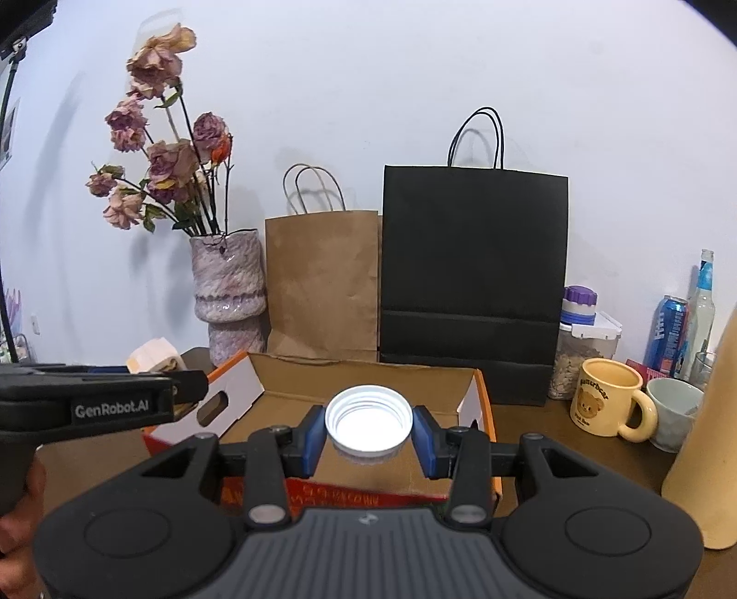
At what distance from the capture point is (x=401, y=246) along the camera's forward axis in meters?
0.449

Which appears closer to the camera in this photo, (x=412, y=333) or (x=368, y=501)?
(x=368, y=501)

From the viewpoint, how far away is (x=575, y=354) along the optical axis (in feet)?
1.435

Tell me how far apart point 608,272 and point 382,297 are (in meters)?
0.402

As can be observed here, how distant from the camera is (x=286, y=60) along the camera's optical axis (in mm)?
480

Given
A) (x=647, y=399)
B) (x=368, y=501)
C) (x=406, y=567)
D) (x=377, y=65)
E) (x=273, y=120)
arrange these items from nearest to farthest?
(x=406, y=567), (x=368, y=501), (x=647, y=399), (x=377, y=65), (x=273, y=120)

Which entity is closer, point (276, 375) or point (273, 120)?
point (276, 375)

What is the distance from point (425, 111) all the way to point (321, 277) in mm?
328

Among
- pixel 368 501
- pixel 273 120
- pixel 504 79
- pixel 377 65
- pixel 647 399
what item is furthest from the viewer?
pixel 273 120

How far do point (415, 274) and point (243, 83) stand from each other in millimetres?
524

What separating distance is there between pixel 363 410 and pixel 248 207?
1.881 ft

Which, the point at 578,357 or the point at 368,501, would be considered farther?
the point at 578,357

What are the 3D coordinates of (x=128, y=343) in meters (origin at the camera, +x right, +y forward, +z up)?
(-0.689, 0.802, -0.028)

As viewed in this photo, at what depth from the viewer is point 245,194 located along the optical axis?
23.19 inches

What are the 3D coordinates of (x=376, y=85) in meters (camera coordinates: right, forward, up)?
(0.010, 0.472, 0.420)

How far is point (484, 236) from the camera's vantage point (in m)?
0.418

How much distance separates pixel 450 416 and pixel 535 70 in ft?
1.908

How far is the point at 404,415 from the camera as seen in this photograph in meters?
0.145

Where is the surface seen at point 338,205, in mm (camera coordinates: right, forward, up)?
(-55, 560, 219)

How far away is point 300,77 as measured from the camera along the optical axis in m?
0.490

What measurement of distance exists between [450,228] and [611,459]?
0.365 metres

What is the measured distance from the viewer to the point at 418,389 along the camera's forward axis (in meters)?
0.447

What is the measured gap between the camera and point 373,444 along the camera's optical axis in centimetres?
13.3
